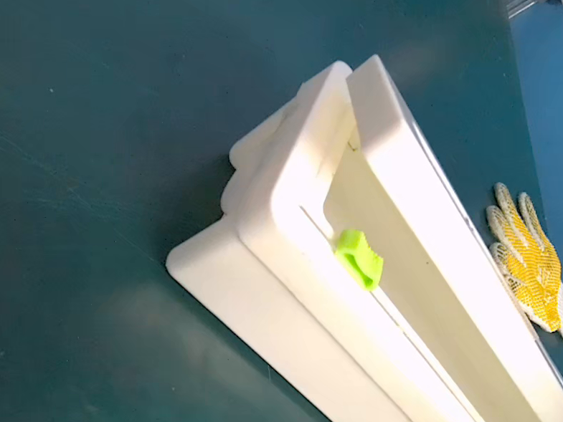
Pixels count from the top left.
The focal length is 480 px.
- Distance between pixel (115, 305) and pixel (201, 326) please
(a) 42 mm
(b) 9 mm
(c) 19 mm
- a
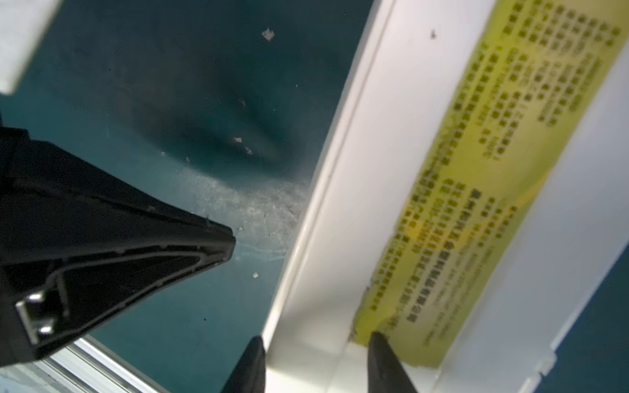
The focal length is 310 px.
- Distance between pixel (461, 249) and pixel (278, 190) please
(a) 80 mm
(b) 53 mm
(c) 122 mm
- c
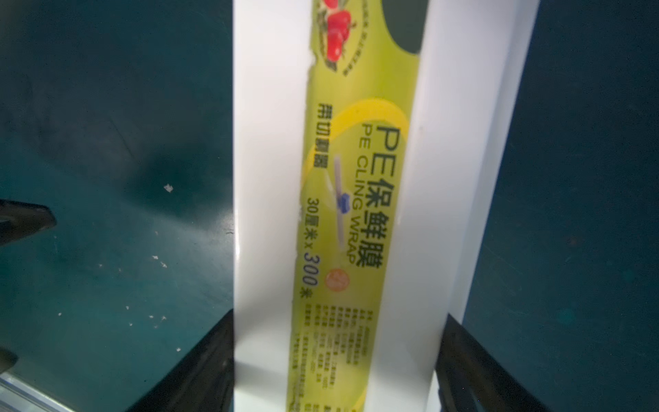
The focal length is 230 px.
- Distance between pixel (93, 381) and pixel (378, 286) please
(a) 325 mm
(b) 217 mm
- a
